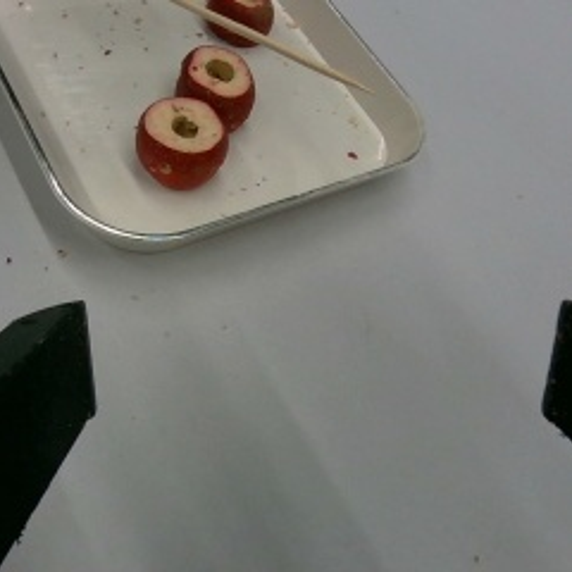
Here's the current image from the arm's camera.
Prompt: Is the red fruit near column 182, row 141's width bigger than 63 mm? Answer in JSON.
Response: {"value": false}

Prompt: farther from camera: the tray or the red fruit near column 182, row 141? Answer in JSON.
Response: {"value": "tray"}

